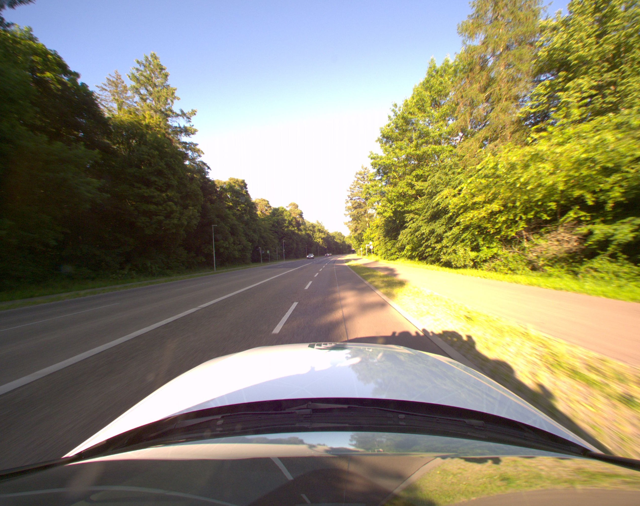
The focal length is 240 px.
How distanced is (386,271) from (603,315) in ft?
46.5

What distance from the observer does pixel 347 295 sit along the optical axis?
907 centimetres

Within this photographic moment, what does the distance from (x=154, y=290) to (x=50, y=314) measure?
4511mm

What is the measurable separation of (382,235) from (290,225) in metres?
41.1

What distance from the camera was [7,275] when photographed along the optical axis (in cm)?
1140

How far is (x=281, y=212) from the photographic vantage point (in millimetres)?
71940

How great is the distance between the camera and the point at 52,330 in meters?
5.30

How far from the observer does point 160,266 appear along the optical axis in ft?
71.4

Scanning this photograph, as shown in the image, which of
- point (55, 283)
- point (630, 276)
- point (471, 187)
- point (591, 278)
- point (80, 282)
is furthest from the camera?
point (80, 282)

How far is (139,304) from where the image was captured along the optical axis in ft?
26.6

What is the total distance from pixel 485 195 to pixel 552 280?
5242mm

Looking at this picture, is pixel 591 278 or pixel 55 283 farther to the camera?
pixel 55 283

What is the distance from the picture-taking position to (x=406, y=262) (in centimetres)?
2836

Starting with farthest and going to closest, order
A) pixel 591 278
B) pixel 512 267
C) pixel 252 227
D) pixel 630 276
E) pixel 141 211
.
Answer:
pixel 252 227, pixel 141 211, pixel 512 267, pixel 591 278, pixel 630 276

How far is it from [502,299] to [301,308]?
597cm

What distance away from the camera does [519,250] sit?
1453 cm

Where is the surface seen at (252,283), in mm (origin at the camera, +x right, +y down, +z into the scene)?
(-4027, 1765, 13344)

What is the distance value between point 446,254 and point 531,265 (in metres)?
5.23

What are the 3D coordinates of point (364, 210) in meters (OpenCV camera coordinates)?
(11.75, -11.83, 70.26)

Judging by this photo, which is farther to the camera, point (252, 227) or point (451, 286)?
point (252, 227)

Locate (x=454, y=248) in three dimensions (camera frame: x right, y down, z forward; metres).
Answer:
(8.68, -0.19, 15.99)

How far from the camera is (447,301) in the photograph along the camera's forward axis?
280 inches

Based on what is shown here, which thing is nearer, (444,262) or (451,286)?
(451,286)
